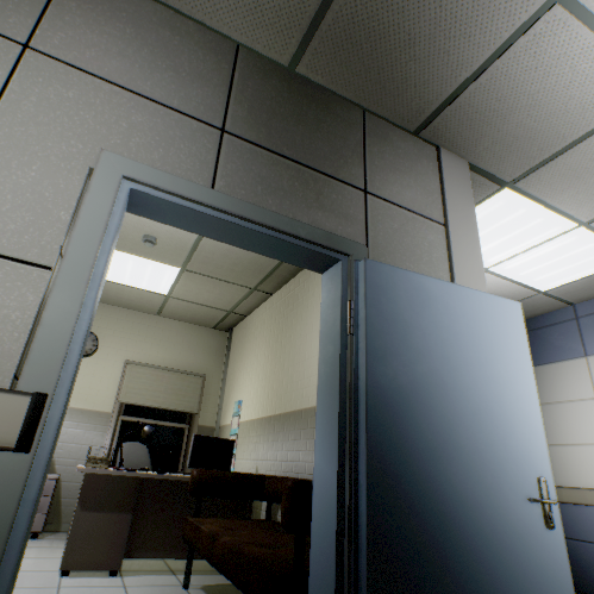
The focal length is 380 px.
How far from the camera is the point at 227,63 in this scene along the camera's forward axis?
2205 millimetres

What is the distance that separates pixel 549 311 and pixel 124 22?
5661 millimetres

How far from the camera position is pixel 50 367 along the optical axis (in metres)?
1.23

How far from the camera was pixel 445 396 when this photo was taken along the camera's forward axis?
1.90m

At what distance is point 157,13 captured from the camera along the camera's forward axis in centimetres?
208

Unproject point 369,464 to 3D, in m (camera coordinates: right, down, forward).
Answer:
(0.30, 0.71, 1.60)

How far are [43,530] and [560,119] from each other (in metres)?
6.61

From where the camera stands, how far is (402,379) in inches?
72.2

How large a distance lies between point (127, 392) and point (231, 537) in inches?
154

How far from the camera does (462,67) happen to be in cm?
238

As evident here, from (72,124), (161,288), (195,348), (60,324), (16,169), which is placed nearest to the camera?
(60,324)

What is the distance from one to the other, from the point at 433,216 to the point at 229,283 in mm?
3157

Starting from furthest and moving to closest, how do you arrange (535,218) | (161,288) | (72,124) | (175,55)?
(161,288) > (535,218) > (175,55) > (72,124)

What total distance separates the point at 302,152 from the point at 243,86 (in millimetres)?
507

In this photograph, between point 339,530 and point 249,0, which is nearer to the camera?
point 339,530

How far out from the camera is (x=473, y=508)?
1723mm

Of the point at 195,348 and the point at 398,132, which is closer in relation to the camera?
the point at 398,132

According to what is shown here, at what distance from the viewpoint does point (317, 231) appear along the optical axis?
2032 mm

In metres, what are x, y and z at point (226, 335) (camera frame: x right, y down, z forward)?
(-1.32, 0.72, 6.97)

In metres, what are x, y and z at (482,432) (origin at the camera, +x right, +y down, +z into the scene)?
(0.90, 0.66, 1.90)

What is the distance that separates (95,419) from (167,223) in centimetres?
486

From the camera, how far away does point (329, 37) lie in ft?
7.36

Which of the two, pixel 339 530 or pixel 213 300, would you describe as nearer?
pixel 339 530
